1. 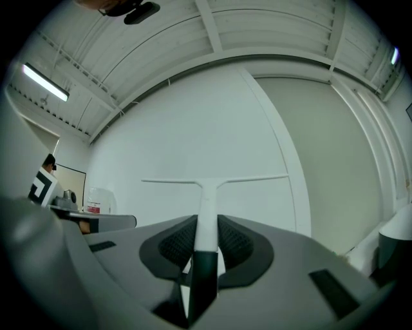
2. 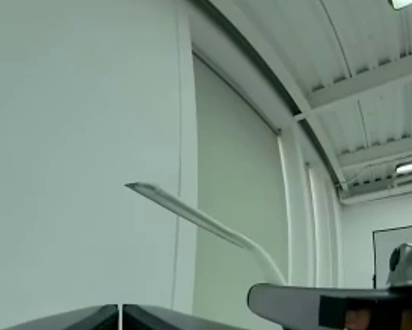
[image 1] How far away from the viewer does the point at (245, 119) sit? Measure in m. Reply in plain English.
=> I'd say 0.571 metres.
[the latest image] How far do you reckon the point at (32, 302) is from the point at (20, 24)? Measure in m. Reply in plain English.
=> Looks like 0.692 metres.
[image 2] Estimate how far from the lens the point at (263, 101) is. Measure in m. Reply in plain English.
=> About 2.146 metres from the camera.
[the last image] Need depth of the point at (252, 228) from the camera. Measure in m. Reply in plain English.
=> Estimated at 1.458 metres.
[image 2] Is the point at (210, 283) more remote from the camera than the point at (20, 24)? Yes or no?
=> Yes.
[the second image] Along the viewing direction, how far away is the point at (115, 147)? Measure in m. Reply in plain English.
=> 0.574 metres, roughly.
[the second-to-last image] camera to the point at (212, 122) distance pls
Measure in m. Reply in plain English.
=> 0.638 metres, roughly.
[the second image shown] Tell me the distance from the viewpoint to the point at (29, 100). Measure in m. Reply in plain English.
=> About 0.407 metres.
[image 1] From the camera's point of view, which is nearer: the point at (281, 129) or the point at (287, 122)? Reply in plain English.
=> The point at (281, 129), by the look of it.
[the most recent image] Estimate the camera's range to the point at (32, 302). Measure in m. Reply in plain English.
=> Depth: 0.300 metres.
